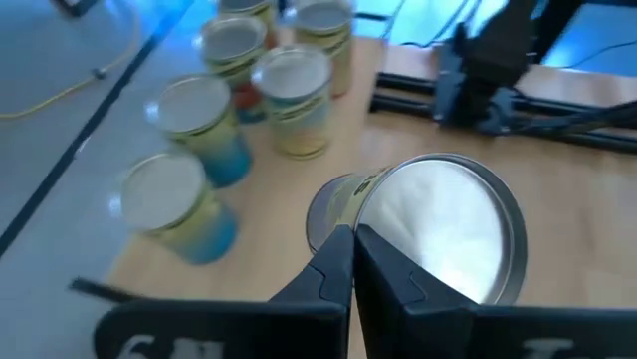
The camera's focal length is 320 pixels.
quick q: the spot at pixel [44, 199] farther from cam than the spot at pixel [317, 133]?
Yes.
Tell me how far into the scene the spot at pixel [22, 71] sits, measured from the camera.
Maybe 1.91 metres.
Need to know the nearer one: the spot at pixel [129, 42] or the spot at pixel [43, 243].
The spot at pixel [43, 243] is nearer the lens.
